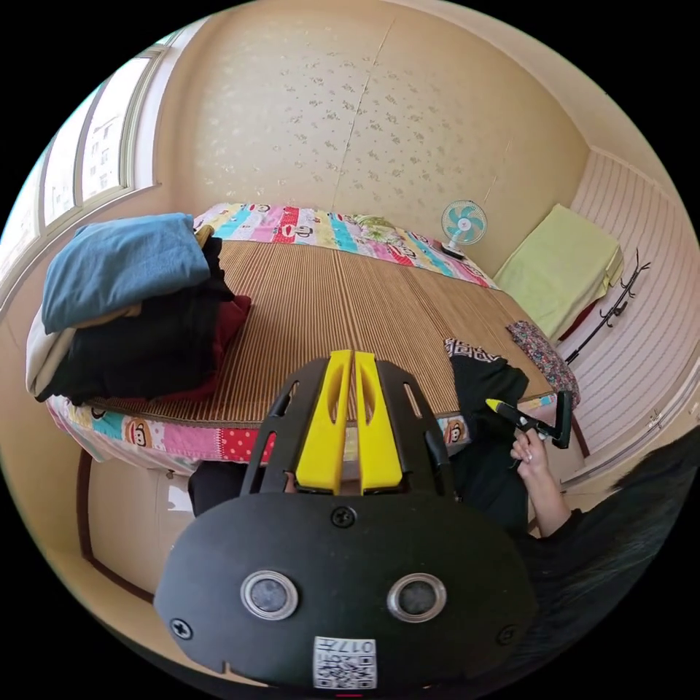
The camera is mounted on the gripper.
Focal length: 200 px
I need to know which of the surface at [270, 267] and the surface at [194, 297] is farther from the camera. the surface at [270, 267]
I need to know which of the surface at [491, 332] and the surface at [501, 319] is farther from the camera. the surface at [501, 319]
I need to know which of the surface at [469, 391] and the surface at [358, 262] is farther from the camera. the surface at [358, 262]
